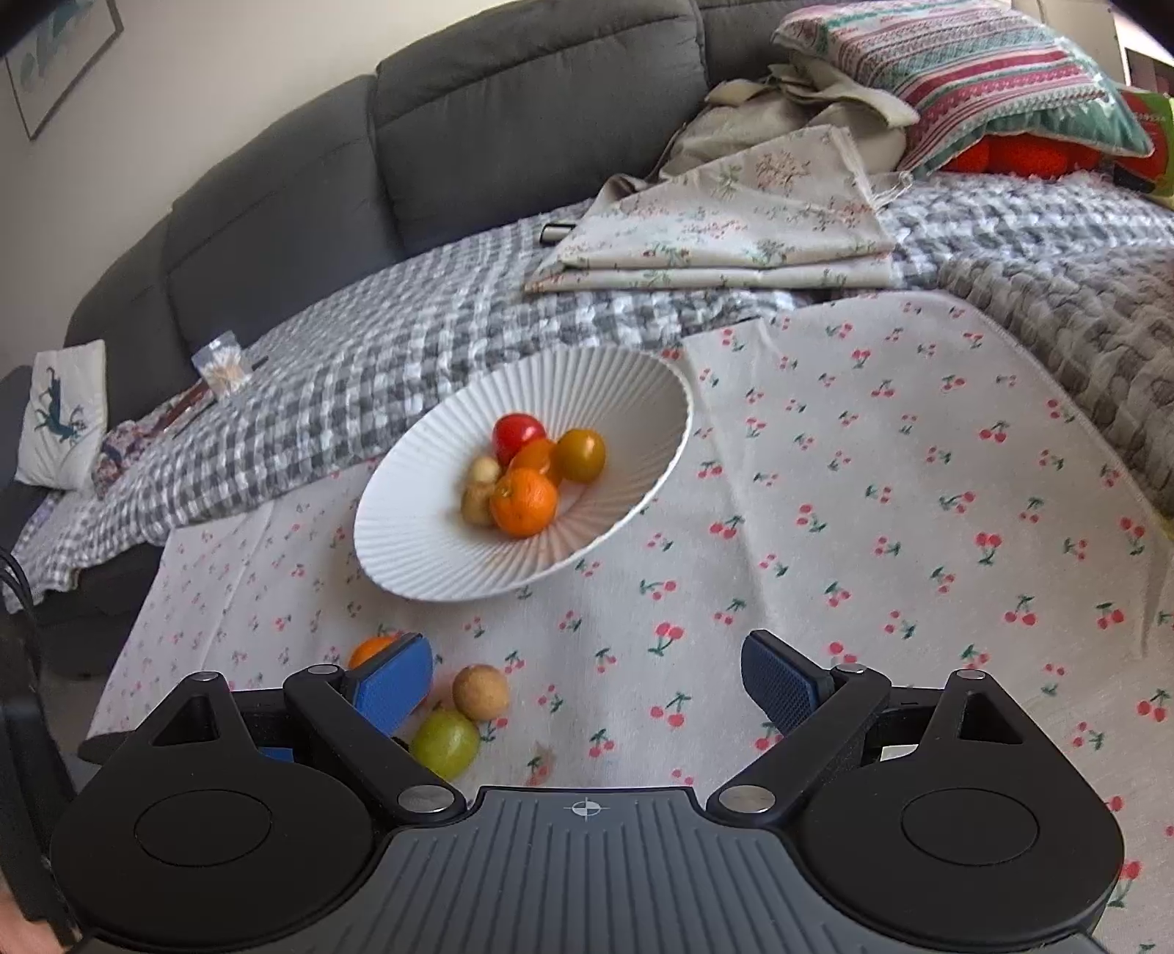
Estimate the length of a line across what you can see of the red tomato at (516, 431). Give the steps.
Real size ~ 3.4 cm
Edges: (493, 449), (534, 418)
Size in the image = sqrt((534 - 493)**2 + (449 - 418)**2) = 51 px
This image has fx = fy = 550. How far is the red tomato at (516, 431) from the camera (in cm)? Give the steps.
Distance = focal length * real size / size in the image = 550 * 3.4 / 51 = 36.7 cm
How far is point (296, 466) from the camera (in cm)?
46.9
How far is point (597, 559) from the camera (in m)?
0.293
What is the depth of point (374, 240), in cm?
85.5
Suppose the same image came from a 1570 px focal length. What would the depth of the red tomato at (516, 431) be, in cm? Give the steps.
Distance = focal length * real size / size in the image = 1570 * 3.4 / 51 = 104.7 cm
